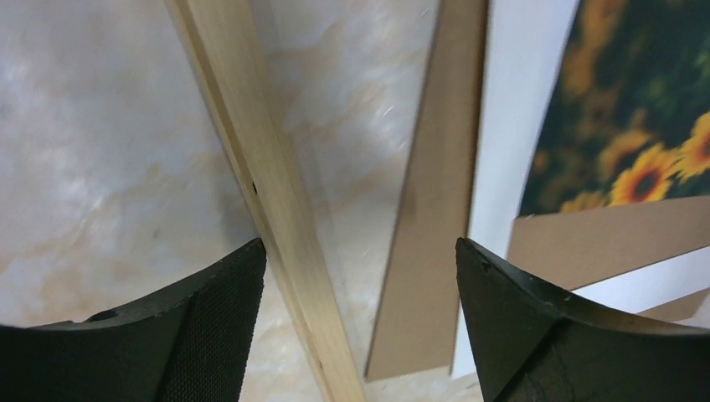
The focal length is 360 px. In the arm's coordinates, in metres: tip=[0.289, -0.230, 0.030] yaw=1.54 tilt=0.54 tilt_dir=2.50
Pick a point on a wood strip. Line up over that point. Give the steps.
Wood strip: pixel (415, 327)
Going straight down, the gripper lands at: (350, 230)
Gap right in the image ≈ 0.039 m
Gap up in the image ≈ -0.071 m
Image right, in the arm's axes = (cos(yaw), sin(yaw)) = (cos(1.54), sin(1.54)) = (0.031, 1.000)
Image up, in the arm's axes = (-sin(yaw), cos(yaw)) = (-1.000, 0.031)
Move = gap right · image right + gap up · image up = 0.039 · (0.031, 1.000) + (-0.071) · (-1.000, 0.031) = (0.072, 0.037) m
Target = tip + move = (0.289, -0.230) + (0.072, 0.037) = (0.361, -0.193) m
Length of the move = √(0.072² + 0.037²) = 0.081 m
Lined up to begin with (within 0.02 m)? 0.081 ≥ 0.02, so no
